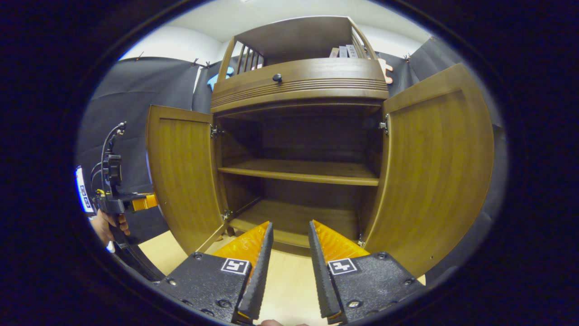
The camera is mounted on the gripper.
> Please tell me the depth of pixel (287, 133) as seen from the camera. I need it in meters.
I'd say 0.649 meters.
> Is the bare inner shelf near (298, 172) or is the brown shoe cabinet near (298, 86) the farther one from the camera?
Probably the bare inner shelf.
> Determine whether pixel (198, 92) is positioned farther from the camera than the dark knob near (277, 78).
Yes.
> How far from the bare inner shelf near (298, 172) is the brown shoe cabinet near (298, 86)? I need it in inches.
It comes to 10.7 inches.
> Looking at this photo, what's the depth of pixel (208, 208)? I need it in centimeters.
Somewhere near 43.2 centimeters.
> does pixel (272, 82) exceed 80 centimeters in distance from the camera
No.
